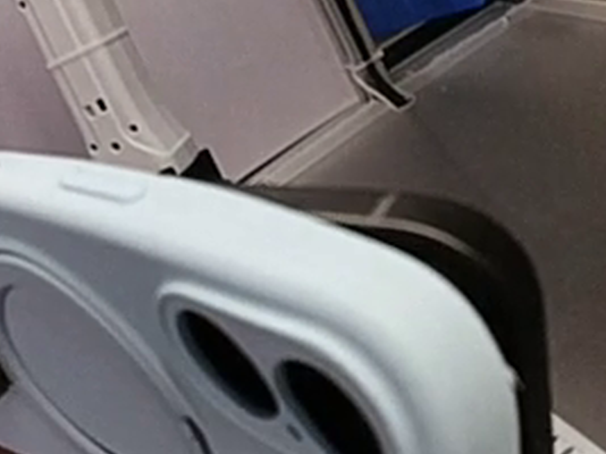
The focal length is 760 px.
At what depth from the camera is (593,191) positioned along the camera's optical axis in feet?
1.745

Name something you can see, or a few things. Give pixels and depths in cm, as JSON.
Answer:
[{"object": "phone", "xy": [518, 334], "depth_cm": 7.5}, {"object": "case", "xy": [137, 346], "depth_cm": 9.9}]

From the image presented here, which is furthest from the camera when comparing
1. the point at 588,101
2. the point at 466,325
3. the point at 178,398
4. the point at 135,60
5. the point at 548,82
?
the point at 548,82

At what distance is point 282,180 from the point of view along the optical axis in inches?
30.57

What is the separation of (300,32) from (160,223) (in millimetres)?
729

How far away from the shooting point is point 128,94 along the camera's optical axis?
0.491 metres

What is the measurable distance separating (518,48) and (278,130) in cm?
27.0

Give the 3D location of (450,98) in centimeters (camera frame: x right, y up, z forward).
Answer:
(14.7, 12.9, 75.1)

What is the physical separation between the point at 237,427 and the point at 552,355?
1.251 feet

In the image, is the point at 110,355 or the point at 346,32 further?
the point at 346,32

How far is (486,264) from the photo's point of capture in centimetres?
7.5

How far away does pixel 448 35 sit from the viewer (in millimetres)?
876

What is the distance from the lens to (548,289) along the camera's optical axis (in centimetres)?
48.1

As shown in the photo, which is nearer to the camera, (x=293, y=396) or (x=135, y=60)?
(x=293, y=396)

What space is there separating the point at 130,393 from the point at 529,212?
1.592ft

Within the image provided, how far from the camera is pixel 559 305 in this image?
465mm

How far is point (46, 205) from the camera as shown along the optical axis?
9.7 centimetres

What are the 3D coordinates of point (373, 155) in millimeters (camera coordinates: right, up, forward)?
(67, 69, 731)
